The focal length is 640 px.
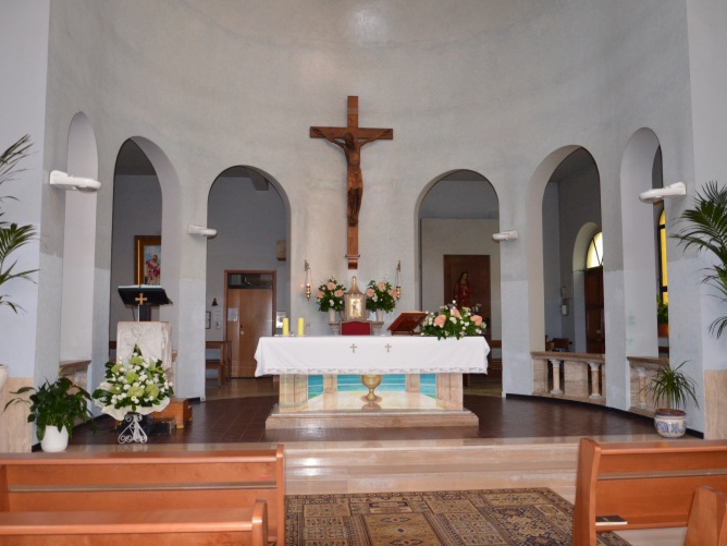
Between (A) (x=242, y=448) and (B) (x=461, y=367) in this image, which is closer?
(A) (x=242, y=448)

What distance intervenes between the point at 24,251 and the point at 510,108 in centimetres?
784

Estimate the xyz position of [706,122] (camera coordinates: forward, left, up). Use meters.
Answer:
(7.10, -3.84, 1.68)

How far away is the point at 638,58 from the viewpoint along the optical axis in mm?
8289

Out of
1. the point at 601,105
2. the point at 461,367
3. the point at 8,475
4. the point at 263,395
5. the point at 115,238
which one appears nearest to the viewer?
the point at 8,475

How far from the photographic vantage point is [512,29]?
35.7ft

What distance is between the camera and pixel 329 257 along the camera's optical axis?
11.2 meters

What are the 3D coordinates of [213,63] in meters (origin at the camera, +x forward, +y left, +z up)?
(10.46, 2.46, 3.44)

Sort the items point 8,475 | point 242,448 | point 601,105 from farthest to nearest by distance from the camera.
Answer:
point 601,105, point 242,448, point 8,475

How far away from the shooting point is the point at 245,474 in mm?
3133

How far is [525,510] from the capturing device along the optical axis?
4.95 meters

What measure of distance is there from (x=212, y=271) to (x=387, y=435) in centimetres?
872

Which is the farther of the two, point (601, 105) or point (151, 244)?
point (151, 244)

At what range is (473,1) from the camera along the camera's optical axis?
437 inches

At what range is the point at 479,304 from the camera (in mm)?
15562

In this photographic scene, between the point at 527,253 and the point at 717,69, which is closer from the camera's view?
the point at 717,69

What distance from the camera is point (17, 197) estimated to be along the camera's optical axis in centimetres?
639

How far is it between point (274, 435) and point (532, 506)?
319 cm

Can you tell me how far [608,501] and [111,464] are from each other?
242cm

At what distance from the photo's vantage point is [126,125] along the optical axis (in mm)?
8867

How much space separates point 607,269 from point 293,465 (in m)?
5.48

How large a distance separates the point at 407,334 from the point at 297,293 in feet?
9.49

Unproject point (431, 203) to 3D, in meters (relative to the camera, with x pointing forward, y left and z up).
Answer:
(15.87, -1.70, 1.74)
